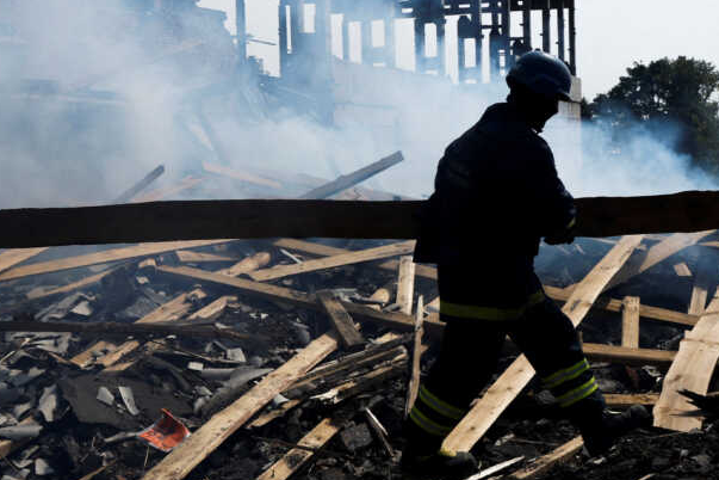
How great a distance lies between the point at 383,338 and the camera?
5.82 metres

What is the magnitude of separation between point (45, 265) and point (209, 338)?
1.96m

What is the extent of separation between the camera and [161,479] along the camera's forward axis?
386 centimetres

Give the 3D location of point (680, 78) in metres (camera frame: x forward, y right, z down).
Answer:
(30.38, 12.12, -6.10)

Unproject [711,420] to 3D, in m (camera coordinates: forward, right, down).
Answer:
(4.21, 1.81, 0.93)

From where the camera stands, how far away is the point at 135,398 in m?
4.87

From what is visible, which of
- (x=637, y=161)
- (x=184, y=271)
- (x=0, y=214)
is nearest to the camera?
(x=0, y=214)

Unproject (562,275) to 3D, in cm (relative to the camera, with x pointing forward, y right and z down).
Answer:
(738, 182, 31)

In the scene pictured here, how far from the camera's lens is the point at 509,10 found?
699 inches

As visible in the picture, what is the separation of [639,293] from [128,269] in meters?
4.27

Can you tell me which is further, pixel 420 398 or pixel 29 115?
pixel 29 115

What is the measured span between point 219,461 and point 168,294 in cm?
286

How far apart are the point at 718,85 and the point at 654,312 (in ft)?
87.1

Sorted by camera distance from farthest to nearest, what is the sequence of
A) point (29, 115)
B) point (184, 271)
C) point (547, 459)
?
1. point (29, 115)
2. point (184, 271)
3. point (547, 459)

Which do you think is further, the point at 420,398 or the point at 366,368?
the point at 366,368

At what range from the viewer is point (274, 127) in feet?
43.6

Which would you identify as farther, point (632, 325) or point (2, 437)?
point (632, 325)

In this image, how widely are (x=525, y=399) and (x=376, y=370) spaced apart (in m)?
0.91

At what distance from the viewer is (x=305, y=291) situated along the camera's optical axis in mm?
6829

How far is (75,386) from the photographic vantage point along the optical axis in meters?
4.83

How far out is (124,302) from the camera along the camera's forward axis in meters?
6.61

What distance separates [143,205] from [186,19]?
43.9 feet

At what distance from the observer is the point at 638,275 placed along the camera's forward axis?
7000 mm
